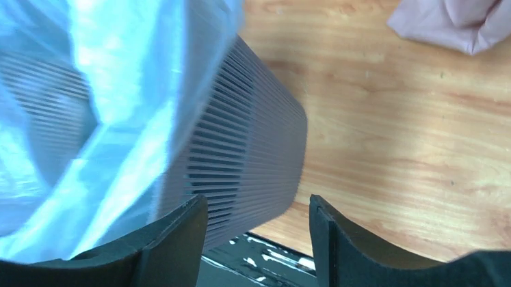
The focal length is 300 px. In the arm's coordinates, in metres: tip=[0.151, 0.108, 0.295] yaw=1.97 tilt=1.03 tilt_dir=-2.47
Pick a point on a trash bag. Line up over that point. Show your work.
Trash bag: pixel (100, 67)
Going straight down, the gripper lands at: (350, 196)
Error right in the image ≈ -0.087 m
Error up in the image ≈ 0.075 m
Image right, in the arm's axes = (cos(yaw), sin(yaw)) = (cos(1.97), sin(1.97)) = (-0.389, 0.921)
Image up, in the arm's axes = (-sin(yaw), cos(yaw)) = (-0.921, -0.389)
Move = error right × image right + error up × image up = -0.087 × (-0.389, 0.921) + 0.075 × (-0.921, -0.389) = (-0.035, -0.109) m
New position = tip + move = (0.151, 0.108) + (-0.035, -0.109) = (0.116, -0.001) m
Distance to move = √((-0.035)² + (-0.109)²) = 0.114 m
Already lined up (within 0.02 m)? 0.114 ≥ 0.02, so no
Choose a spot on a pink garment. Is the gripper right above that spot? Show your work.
Pink garment: pixel (464, 25)
Going straight down, the gripper lands at: (350, 196)
Error right in the image ≈ 0.133 m
Error up in the image ≈ 0.177 m
Image right, in the arm's axes = (cos(yaw), sin(yaw)) = (cos(1.97), sin(1.97)) = (-0.389, 0.921)
Image up, in the arm's axes = (-sin(yaw), cos(yaw)) = (-0.921, -0.389)
Move = error right × image right + error up × image up = 0.133 × (-0.389, 0.921) + 0.177 × (-0.921, -0.389) = (-0.215, 0.054) m
New position = tip + move = (0.151, 0.108) + (-0.215, 0.054) = (-0.064, 0.162) m
Distance to move = √((-0.215)² + 0.054²) = 0.222 m
Lined up (within 0.02 m)? 0.222 ≥ 0.02, so no
